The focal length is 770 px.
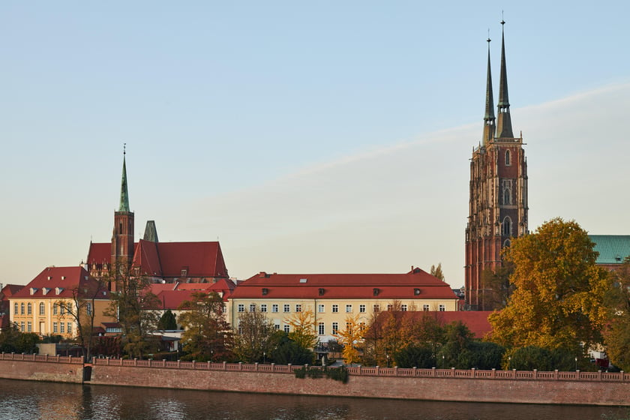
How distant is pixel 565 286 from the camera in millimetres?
69375

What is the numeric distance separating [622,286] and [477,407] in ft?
53.2

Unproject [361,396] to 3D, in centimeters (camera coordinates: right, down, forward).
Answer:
(414, 1647, 6788)

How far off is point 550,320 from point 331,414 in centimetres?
2255

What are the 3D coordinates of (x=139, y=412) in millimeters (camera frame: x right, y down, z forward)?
(-13921, 15999, 60781)

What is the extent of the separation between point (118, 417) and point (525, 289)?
36800 millimetres

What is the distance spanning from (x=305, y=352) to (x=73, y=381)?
81.2 ft

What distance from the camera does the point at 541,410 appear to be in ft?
200

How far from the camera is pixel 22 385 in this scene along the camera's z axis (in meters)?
77.8

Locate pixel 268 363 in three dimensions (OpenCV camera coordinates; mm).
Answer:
(-4616, 15105, 75625)

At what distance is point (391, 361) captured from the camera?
7350 cm

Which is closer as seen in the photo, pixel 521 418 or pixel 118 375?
pixel 521 418

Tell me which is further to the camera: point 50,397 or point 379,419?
point 50,397

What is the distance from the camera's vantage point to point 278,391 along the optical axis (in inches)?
2756

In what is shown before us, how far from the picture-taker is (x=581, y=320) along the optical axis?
69.1m

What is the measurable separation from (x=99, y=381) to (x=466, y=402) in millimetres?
36885

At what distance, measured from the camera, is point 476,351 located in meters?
68.3

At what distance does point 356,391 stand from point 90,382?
28384 mm

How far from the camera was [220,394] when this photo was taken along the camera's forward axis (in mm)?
70688

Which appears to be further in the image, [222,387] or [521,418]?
[222,387]

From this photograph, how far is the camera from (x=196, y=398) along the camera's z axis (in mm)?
67875
